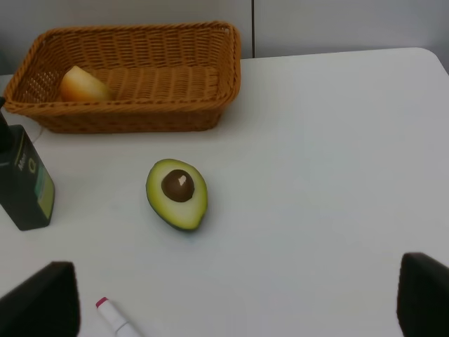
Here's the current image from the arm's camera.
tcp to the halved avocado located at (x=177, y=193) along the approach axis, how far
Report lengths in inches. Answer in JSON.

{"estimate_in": 11.8}

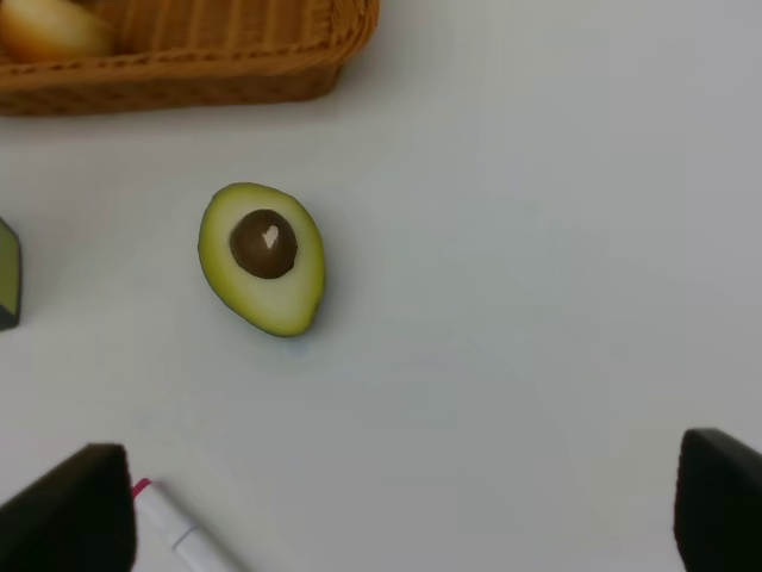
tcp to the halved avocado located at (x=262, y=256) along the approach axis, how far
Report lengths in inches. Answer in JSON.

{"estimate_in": 9.9}

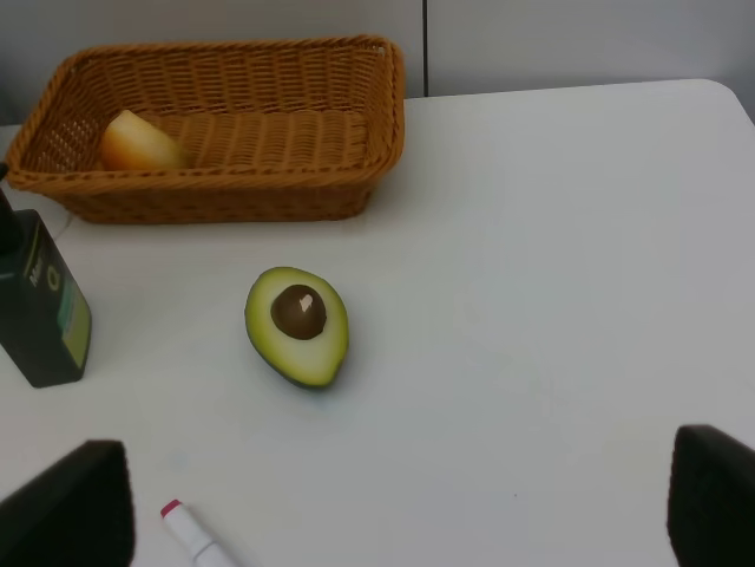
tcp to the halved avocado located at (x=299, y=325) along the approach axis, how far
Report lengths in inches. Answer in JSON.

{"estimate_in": 11.8}

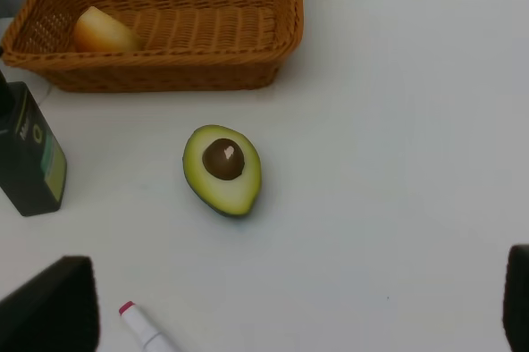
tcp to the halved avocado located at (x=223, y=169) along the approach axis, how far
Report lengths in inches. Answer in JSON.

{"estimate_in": 11.8}

